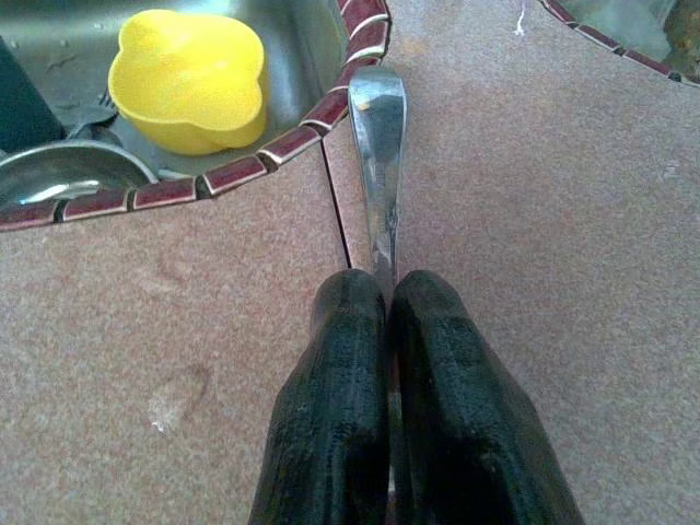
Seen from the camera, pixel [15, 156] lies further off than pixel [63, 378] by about 19.0 cm.
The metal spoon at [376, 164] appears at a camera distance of 13.6 cm.
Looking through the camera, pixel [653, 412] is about 10.4 cm away.
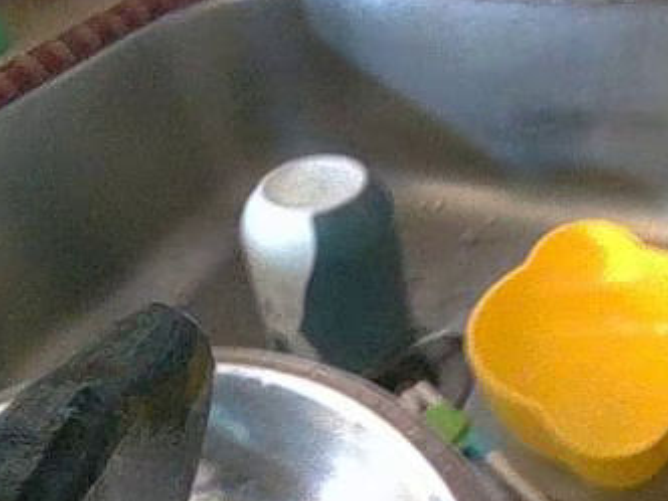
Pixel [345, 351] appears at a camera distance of 41.2 cm.
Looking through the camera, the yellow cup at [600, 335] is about 33.6 cm away.
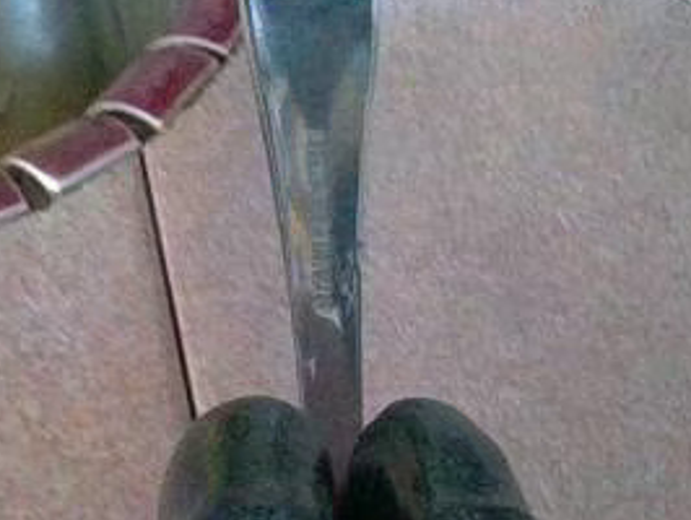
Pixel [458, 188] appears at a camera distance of 17.7 cm.
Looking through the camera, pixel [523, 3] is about 20.6 cm away.
